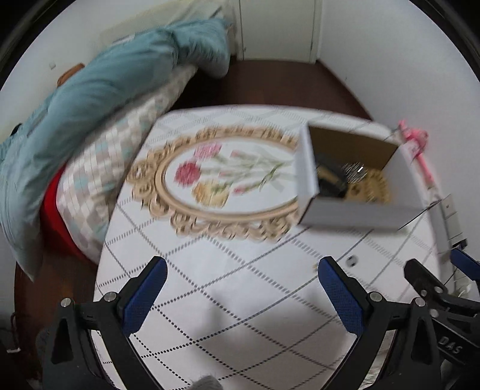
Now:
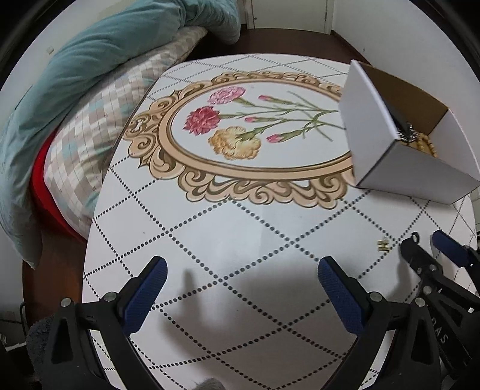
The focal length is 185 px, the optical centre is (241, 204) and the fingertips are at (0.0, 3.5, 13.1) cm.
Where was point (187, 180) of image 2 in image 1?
[176, 220]
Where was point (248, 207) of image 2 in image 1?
[217, 241]
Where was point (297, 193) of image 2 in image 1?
[252, 230]
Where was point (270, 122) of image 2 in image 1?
[237, 176]
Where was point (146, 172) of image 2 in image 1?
[147, 212]
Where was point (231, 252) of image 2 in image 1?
[205, 272]
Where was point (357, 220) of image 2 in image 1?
[295, 250]
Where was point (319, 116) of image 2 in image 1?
[276, 168]
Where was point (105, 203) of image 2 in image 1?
[114, 232]
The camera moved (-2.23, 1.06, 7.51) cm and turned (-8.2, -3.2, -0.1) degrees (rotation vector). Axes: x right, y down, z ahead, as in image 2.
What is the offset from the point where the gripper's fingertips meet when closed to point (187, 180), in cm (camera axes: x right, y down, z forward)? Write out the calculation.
Match in image 1: (176, 220)
Lens distortion: too large to triangulate
Depth ≈ 16.9 cm
Right of the camera ≈ -5.2 cm
Down from the camera ≈ -2.3 cm
Offset = (right, down, depth) - fingertips = (-5.2, -2.3, 16.9) - (0.0, 3.5, 13.1) = (-5.2, -5.8, 3.8) cm
Between the fingers? no
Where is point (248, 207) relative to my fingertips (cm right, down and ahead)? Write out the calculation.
Match in image 1: (217, 241)
Lens distortion: too large to triangulate
Depth ≈ 15.3 cm
Right of the camera = (x - centre x) × depth / focal length = (248 - 241) × 15.3 / 185 = 0.6 cm
Down from the camera = (y - centre y) × depth / focal length = (207 - 204) × 15.3 / 185 = 0.2 cm
Offset = (right, down, depth) - fingertips = (0.6, 0.2, 15.3) - (0.0, 3.5, 13.1) = (0.6, -3.3, 2.2) cm
Between the fingers? no
